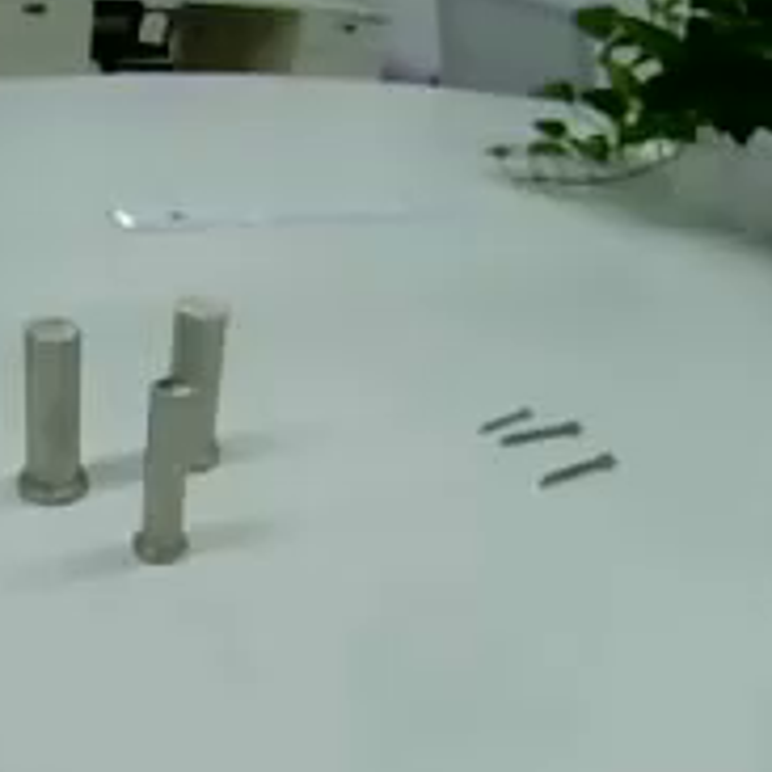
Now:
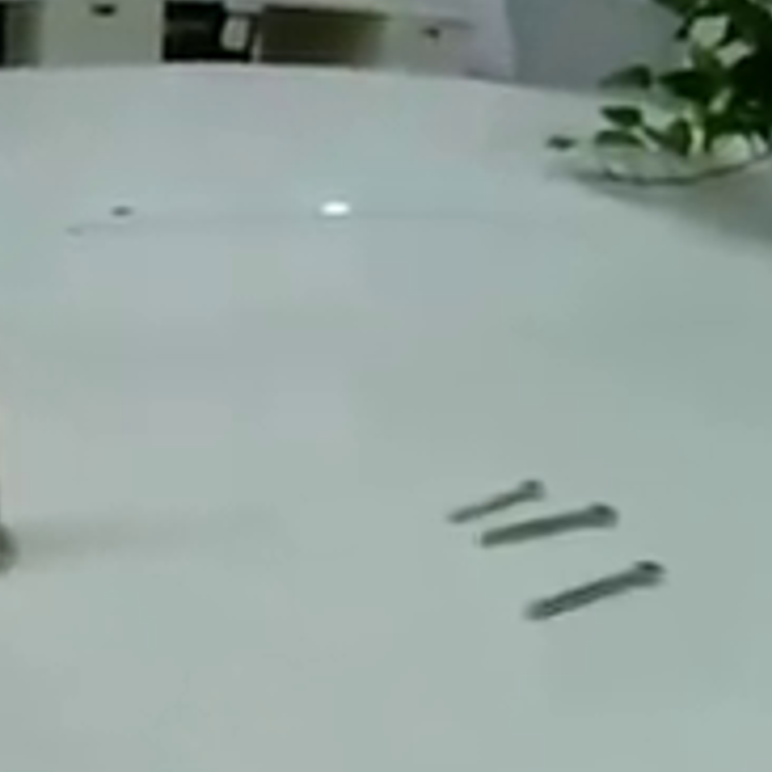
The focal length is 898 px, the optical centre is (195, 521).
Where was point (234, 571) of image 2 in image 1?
[358, 461]
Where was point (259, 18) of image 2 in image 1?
[176, 14]
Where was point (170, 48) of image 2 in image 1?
[99, 46]
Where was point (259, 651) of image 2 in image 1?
[389, 504]
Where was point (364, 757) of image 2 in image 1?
[466, 557]
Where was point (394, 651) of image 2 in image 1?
[466, 504]
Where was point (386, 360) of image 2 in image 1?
[408, 331]
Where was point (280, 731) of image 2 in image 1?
[415, 545]
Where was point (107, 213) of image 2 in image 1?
[161, 217]
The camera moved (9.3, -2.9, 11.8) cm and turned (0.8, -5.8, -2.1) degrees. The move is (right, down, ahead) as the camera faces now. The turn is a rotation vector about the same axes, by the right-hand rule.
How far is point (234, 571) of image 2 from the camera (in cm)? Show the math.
Same point in image 1: (358, 461)
Lens distortion: small
With the camera's turn undone = (358, 461) rotated by (-0.8, 5.8, 2.1) degrees = (456, 480)
Shift in x = 456 - 234 = 222 px
Pixels from centre = 456 - 195 = 261 px
Depth = (focal length · move right - pixels from centre · move ahead) / shift = (898 · 9.3 - 261 · 11.8) / 222 = (8351.4 - 3079.8) / 222 = 5271.6 / 222 = 23.7 cm
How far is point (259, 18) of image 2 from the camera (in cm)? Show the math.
Same point in image 1: (176, 14)
Lens distortion: too large to triangulate
Depth by eye ≈ 357.5 cm
